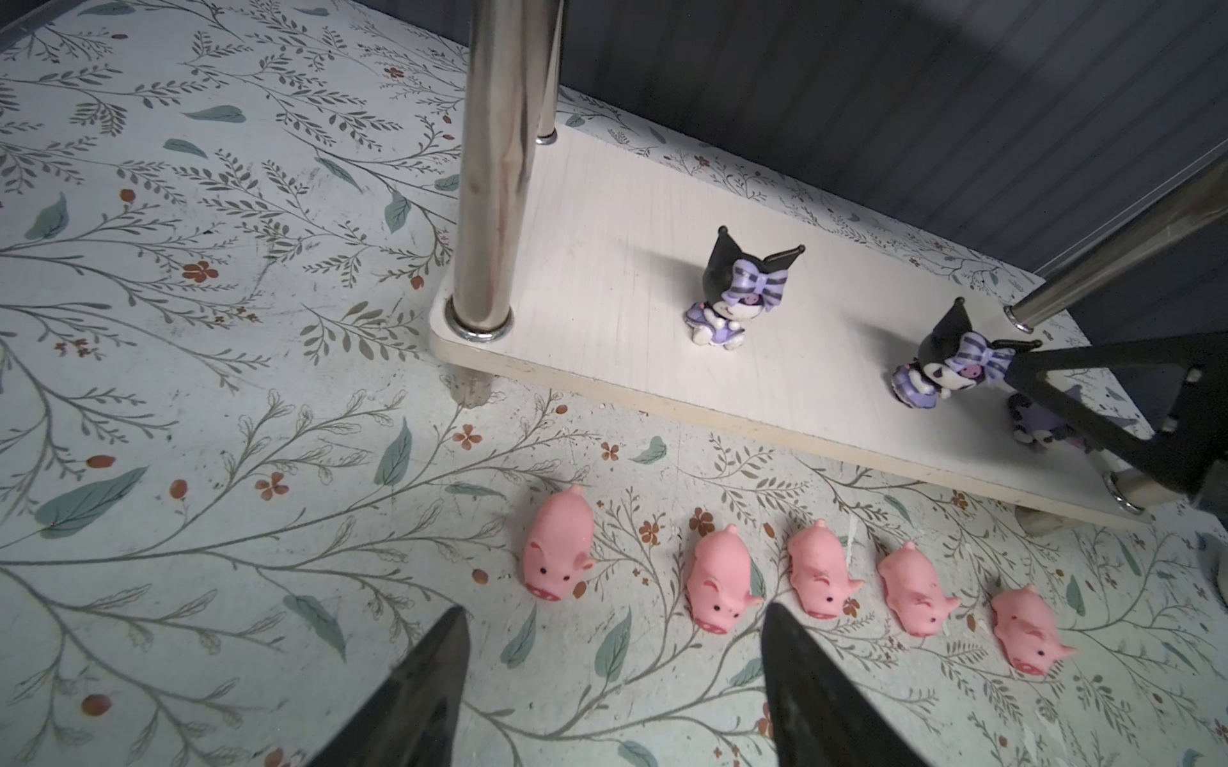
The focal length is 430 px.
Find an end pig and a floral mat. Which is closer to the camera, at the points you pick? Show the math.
End pig: at (559, 558), depth: about 19.7 cm
Floral mat: at (200, 332), depth: about 21.9 cm
Comparison: 19.7 < 21.9
Closer to the camera: end pig
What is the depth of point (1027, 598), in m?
0.289
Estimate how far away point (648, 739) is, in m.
0.197
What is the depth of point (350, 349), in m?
0.241
